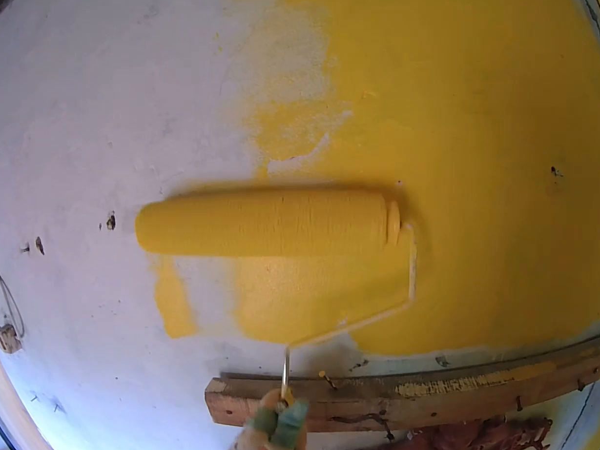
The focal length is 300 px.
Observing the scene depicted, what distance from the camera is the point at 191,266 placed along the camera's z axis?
31.5 centimetres

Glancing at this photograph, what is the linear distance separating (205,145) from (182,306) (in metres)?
0.187

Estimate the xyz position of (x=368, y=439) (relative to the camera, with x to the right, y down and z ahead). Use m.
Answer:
(0.103, 0.293, 0.331)

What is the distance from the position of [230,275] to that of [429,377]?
251 mm

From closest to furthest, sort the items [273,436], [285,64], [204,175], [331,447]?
1. [273,436]
2. [285,64]
3. [204,175]
4. [331,447]

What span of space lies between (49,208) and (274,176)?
35.5cm

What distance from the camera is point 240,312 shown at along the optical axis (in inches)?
12.44

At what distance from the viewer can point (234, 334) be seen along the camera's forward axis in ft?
1.062

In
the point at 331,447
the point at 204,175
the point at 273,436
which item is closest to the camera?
the point at 273,436

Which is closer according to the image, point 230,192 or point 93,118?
point 230,192

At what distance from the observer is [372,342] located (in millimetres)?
298

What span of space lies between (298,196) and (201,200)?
0.283 ft

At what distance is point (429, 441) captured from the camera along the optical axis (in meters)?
0.296

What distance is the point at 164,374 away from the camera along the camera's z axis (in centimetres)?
35.7

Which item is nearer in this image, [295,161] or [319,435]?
[295,161]

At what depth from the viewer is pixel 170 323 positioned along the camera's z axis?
33.4cm

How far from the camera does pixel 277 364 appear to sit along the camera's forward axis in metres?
0.322

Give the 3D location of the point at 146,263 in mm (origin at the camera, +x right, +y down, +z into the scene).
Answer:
(-184, 44, 325)

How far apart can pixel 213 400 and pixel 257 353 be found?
80 millimetres

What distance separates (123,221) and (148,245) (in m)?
0.098

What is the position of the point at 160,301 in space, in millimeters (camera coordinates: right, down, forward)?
(-170, 92, 331)

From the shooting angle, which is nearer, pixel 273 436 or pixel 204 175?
pixel 273 436

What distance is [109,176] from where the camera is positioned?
0.310m
